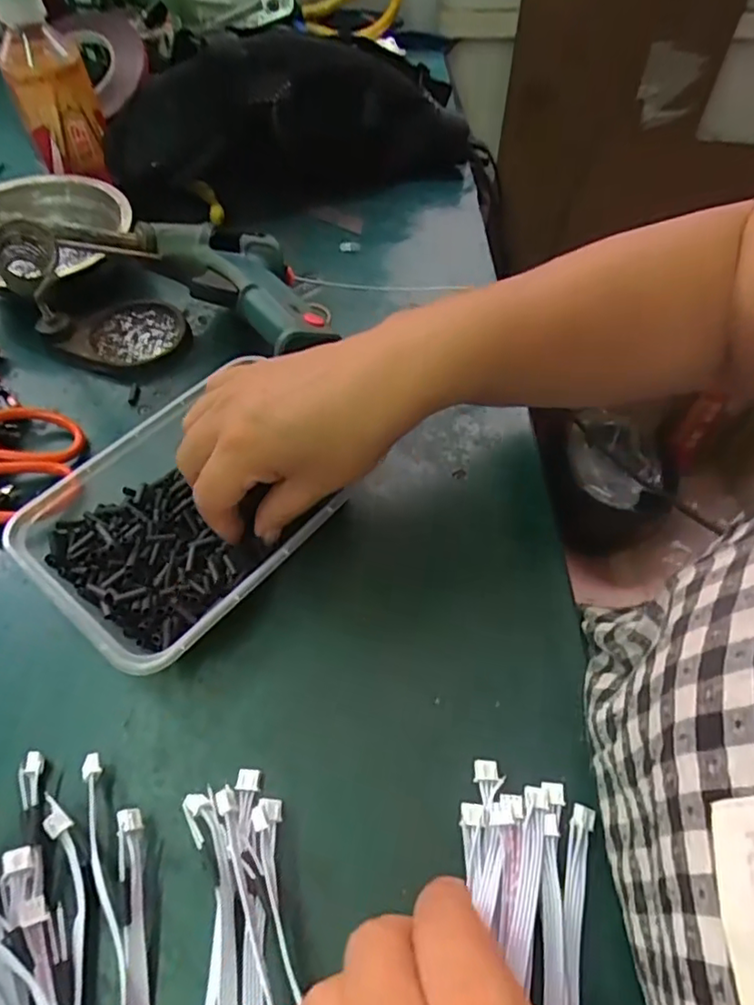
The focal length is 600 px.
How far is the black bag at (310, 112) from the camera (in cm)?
48.6
